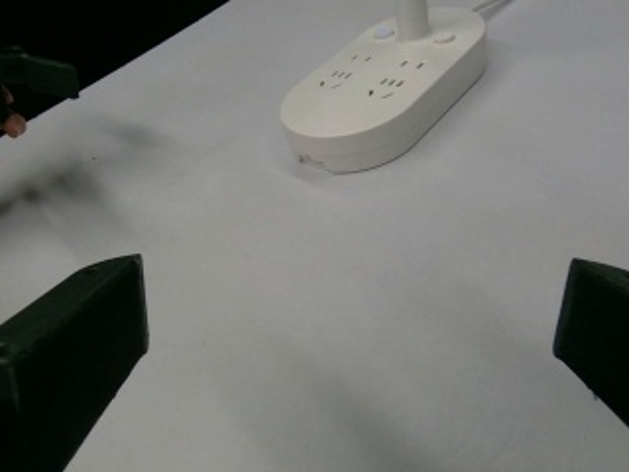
* **the spot at pixel (380, 319)/the spot at pixel (572, 311) closer to camera:** The spot at pixel (572, 311)
* **the spot at pixel (97, 319) camera depth:** 74mm
* **depth order the spot at pixel (63, 423) vs the spot at pixel (138, 199) - farther:** The spot at pixel (138, 199)
* **the spot at pixel (293, 280) camera distance:** 233mm
* **viewer distance to the spot at pixel (81, 325):** 70mm
* **Euclidean the spot at pixel (572, 311)–the spot at pixel (138, 199):** 310mm
